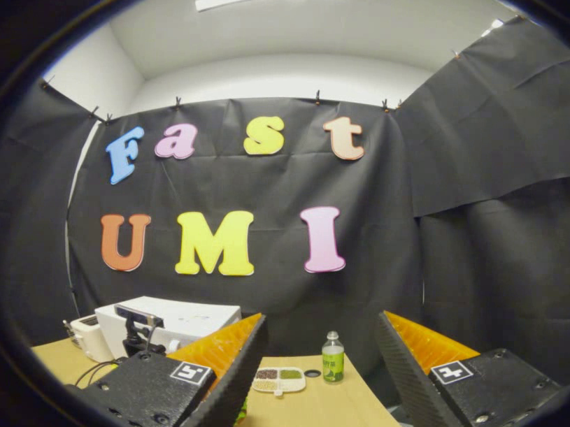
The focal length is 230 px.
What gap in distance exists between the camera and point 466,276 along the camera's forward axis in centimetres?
57.2

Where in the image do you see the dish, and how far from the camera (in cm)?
(279,379), 50.9 cm

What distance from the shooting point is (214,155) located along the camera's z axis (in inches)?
40.36

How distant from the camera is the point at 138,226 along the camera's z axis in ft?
2.998

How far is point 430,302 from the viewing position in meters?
0.739

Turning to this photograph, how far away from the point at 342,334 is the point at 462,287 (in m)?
0.555

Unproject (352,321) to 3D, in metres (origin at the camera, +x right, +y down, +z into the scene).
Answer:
(0.283, 0.529, 0.835)

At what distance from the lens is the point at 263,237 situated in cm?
93.5

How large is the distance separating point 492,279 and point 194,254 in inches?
45.27

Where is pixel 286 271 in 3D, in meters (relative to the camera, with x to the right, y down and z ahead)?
(0.002, 0.267, 0.887)

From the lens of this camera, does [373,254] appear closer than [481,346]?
No

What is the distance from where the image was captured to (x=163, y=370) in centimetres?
6.1

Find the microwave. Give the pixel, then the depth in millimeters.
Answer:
(179, 317), 536 millimeters

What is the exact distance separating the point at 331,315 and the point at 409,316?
1.231ft

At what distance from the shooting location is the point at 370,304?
2.795 ft

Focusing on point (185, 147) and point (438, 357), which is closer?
point (438, 357)

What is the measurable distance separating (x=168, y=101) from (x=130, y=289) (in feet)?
4.189

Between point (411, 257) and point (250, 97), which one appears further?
point (250, 97)

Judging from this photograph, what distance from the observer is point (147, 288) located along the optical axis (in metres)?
0.847
